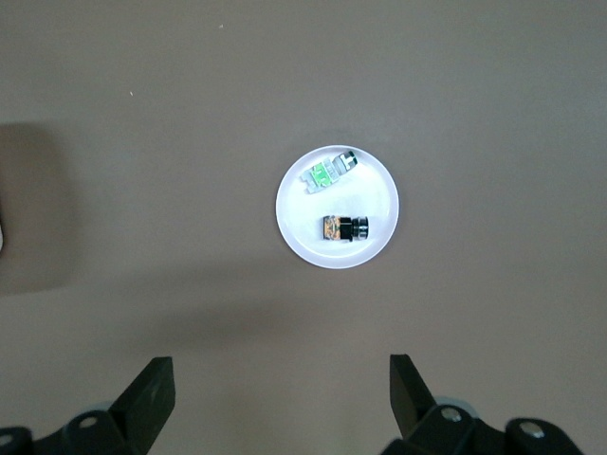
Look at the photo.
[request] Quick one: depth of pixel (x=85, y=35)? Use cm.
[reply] 53.7
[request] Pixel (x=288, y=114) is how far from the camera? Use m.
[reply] 0.552
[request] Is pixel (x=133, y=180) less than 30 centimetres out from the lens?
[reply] No.
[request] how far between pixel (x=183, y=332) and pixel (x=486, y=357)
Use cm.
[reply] 48.6
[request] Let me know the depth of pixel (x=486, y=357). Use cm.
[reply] 58.8
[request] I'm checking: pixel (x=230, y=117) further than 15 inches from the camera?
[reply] Yes.
